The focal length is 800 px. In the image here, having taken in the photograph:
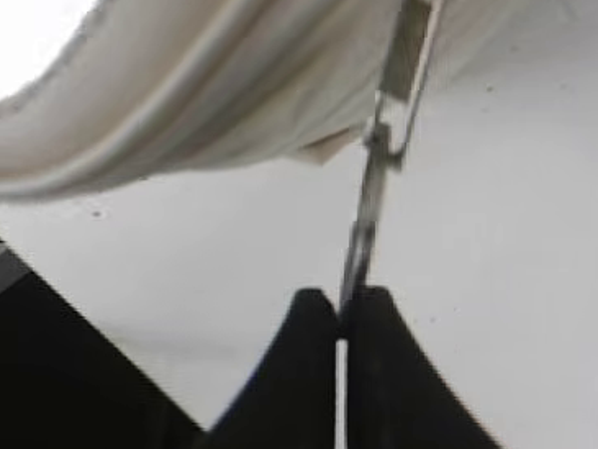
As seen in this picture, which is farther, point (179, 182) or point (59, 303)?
point (59, 303)

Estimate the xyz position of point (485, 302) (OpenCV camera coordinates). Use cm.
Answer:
(5.1, 2.1, 22.0)

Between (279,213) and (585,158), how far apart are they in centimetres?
8.9

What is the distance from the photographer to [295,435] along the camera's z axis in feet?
0.270

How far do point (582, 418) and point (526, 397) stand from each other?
1.5 cm

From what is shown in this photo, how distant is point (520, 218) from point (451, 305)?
33 millimetres

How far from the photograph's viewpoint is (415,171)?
218 millimetres

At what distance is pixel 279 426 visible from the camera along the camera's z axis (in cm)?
8.4

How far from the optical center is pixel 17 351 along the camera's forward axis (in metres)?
0.303

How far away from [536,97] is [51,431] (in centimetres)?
21.3

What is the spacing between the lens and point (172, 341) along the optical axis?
0.269m

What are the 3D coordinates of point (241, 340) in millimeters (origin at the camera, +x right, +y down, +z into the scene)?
(-18, 36, 257)

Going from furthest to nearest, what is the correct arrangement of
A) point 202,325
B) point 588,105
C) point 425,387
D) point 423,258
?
point 202,325 → point 423,258 → point 588,105 → point 425,387

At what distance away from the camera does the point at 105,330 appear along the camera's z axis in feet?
0.919

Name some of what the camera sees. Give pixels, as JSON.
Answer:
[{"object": "ring", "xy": [364, 223]}, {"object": "slider", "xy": [407, 43]}]

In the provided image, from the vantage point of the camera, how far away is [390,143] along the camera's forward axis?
0.218 meters

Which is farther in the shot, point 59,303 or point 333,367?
point 59,303

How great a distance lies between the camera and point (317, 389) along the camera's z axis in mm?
91
